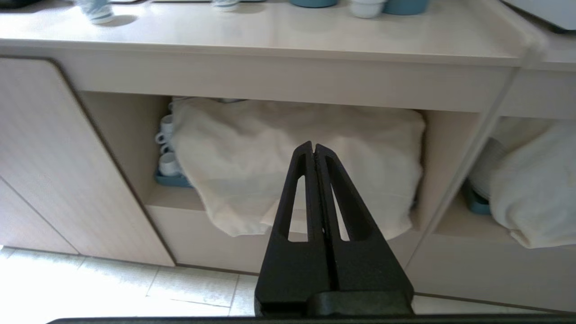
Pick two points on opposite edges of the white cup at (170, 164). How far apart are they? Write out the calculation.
Actual span ≈ 7.2 cm
Edges: (170, 152), (170, 176)
Span in pixels = 176 − 152 = 24 px
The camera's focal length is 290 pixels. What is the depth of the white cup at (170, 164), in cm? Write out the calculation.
Distance = focal length × actual span ÷ span in pixels = 290 × 7.2 ÷ 24 = 87.0 cm
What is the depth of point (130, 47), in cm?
51.6
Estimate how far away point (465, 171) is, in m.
0.62
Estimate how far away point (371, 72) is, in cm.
49.1
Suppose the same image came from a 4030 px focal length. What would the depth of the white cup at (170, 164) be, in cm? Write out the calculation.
Distance = focal length × actual span ÷ span in pixels = 4030 × 7.2 ÷ 24 = 1209.0 cm
